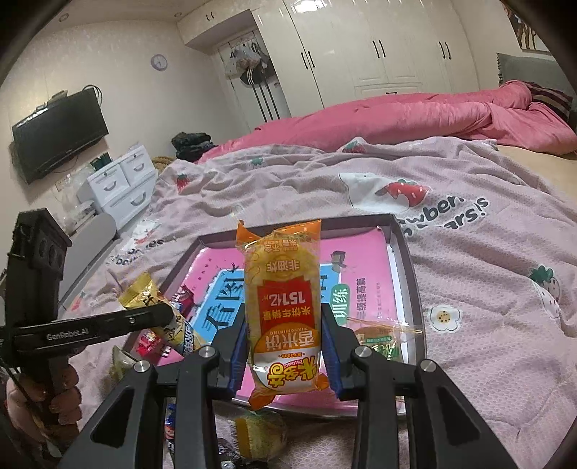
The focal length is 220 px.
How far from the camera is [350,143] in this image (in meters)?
0.454

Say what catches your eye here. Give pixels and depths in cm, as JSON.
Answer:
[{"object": "orange rice-cracker pack", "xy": [283, 303], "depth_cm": 9.8}]

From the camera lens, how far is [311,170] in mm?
471

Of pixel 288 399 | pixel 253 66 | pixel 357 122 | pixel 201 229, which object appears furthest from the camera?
pixel 253 66

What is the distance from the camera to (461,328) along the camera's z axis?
0.140 m

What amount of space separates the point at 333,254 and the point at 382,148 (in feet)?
1.012

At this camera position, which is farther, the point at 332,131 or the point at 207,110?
the point at 207,110

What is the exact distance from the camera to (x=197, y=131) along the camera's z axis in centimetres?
219.3

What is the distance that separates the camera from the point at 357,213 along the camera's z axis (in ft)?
1.023

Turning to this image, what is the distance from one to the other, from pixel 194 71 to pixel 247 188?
112.75 inches

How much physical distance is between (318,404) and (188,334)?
0.417ft

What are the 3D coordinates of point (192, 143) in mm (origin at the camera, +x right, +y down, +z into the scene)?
(-909, -1059, 1840)

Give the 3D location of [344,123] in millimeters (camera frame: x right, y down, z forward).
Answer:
(175, -382, 563)

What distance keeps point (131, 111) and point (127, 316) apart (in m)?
2.182

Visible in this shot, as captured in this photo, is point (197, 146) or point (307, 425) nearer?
point (307, 425)

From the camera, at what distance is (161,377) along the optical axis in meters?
0.064

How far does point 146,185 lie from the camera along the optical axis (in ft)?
4.260

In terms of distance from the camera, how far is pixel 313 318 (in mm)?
99
